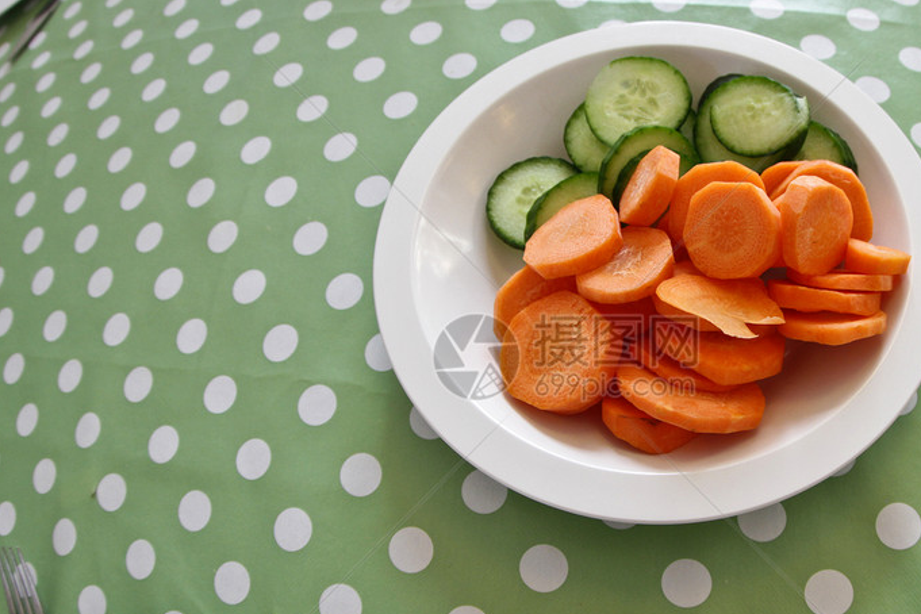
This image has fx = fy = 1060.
What depth would a depth sensor at the camera report for the sliced carrot at pixel (693,405)?
a) 83 centimeters b) 40 centimeters
Answer:
b
What's the distance from my viewpoint to the metal fork at pixel (22,603)?
a) 46 centimeters b) 10 centimeters c) 4 centimeters d) 21 centimeters
Answer:
a
the depth at the cucumber slice at pixel (636,96)?
a) 27 centimeters b) 48 centimeters
Answer:
b
Guess the length of the sliced carrot at pixel (693,405).
a) 9 centimeters b) 20 centimeters c) 6 centimeters d) 13 centimeters
Answer:
c
Longest visible extent of the cucumber slice at pixel (636,96)?
a) 10 centimeters b) 20 centimeters c) 39 centimeters d) 5 centimeters
Answer:
d
Compute the norm of the vector from the cucumber slice at pixel (636,96) to the sliced carrot at pixel (693,405).
a) 37 centimeters b) 10 centimeters c) 24 centimeters d) 16 centimeters
Answer:
d
